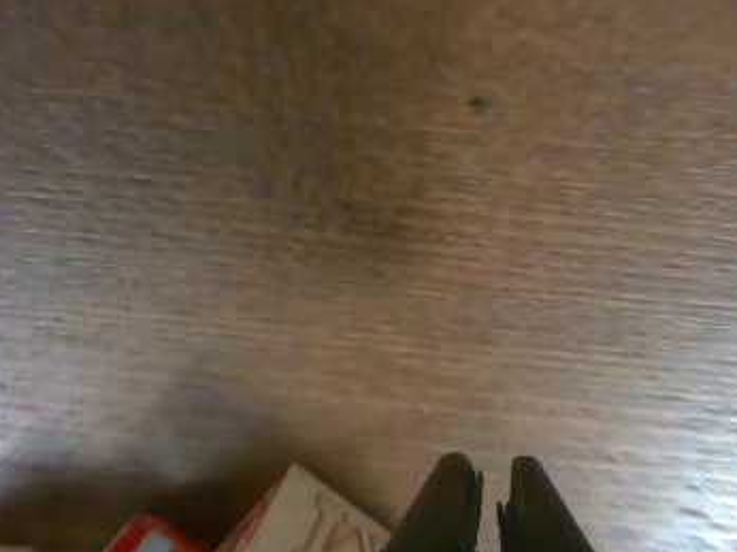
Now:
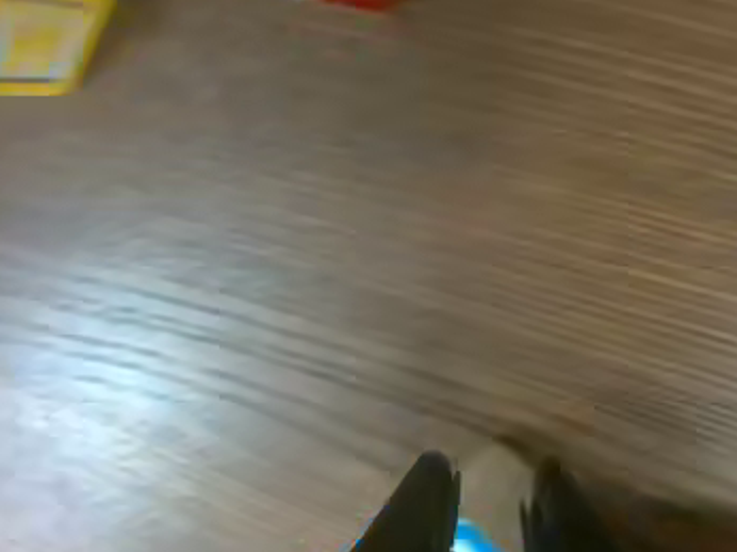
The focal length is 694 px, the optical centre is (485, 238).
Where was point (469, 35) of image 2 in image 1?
out of view
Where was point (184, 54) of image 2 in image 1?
out of view
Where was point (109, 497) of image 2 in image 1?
out of view
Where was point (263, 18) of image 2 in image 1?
out of view
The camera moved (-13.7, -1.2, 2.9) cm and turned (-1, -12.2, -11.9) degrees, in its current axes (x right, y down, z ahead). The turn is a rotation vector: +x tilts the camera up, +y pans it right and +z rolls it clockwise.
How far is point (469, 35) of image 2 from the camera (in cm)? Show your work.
Same point in image 1: out of view, so can't triangulate
Estimated depth ≈ 14.1 cm
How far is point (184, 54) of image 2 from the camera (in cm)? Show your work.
Same point in image 1: out of view, so can't triangulate
Estimated depth ≈ 16.1 cm
